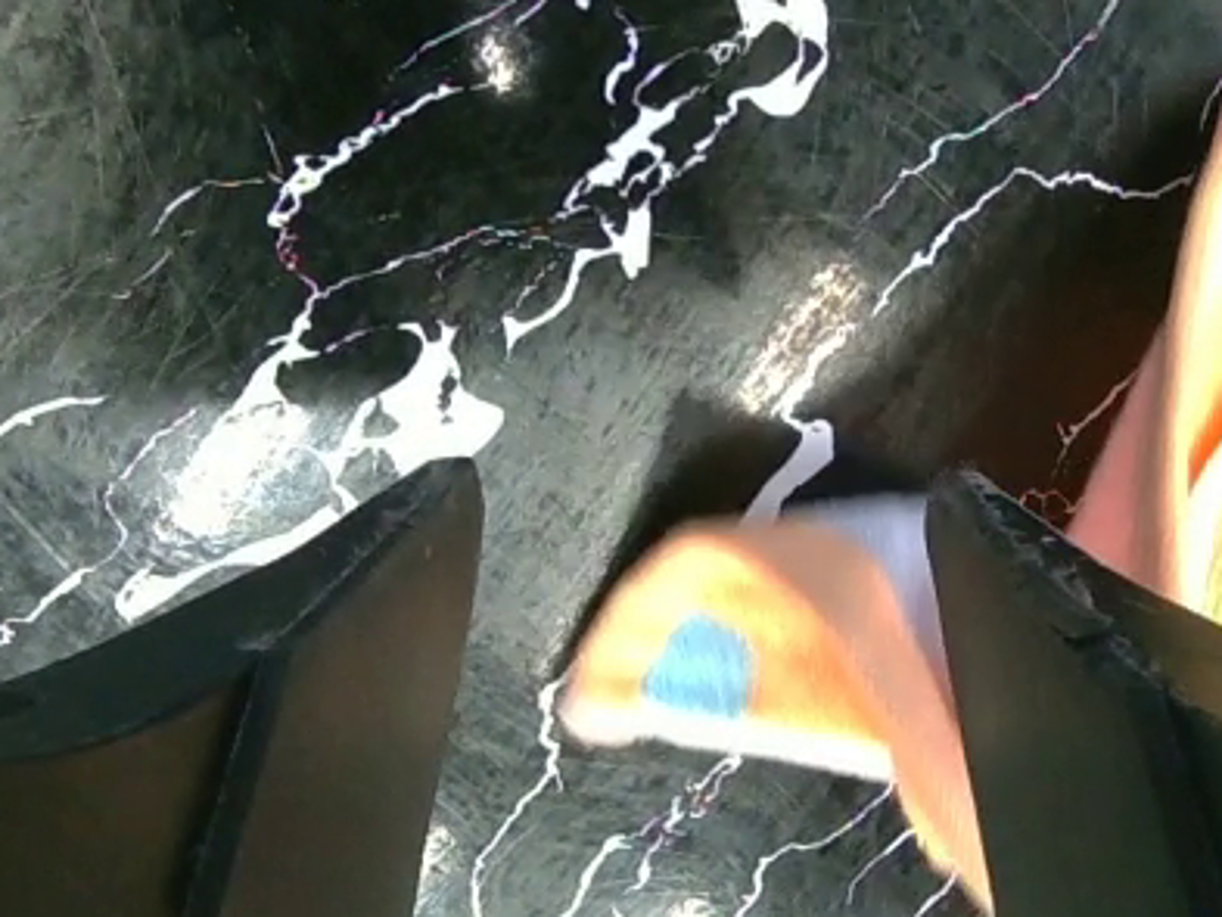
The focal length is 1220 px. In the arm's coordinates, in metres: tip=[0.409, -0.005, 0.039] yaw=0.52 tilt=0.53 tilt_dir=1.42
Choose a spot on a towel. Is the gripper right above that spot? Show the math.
Towel: pixel (782, 638)
Where the gripper would land: (639, 401)
Offset right in the picture: about 0.017 m
Offset up in the picture: about -0.035 m
Picture right, in the arm's axes = (cos(yaw), sin(yaw)) = (cos(0.52), sin(0.52)) = (0.868, 0.497)
Picture up, in the arm's axes = (-sin(yaw), cos(yaw)) = (-0.497, 0.868)
Move = offset right * picture right + offset up * picture up = 0.017 * (0.868, 0.497) + (-0.035) * (-0.497, 0.868) = (0.032, -0.022) m
Target = tip + move = (0.409, -0.005) + (0.032, -0.022) = (0.441, -0.027) m
Length of the move = sqrt(0.032^2 + (-0.022)^2) = 0.039 m
Lined up (within 0.02 m)? 0.039 >= 0.02, so no
